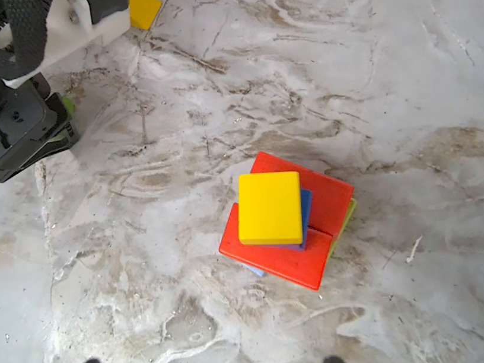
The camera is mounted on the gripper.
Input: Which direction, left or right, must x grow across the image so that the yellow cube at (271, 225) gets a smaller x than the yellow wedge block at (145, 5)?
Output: Left
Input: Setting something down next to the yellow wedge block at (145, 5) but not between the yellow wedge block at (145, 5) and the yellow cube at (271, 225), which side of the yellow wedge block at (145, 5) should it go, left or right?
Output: Left
